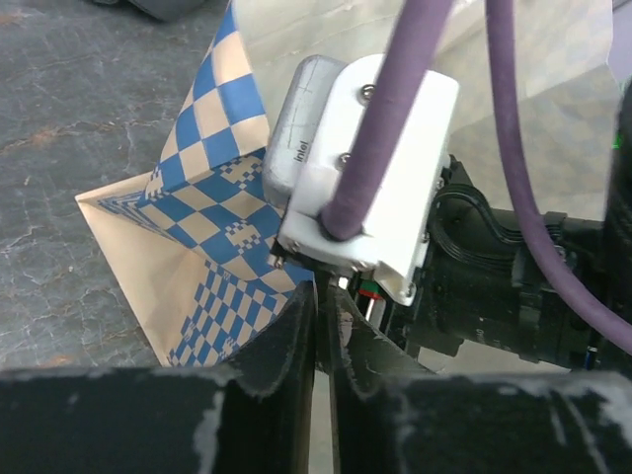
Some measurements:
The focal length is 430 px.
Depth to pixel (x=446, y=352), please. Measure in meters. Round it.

0.18

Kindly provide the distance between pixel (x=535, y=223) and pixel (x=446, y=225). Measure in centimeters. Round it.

4

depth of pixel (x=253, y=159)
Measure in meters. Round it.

0.14

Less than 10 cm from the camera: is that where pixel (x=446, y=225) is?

No.

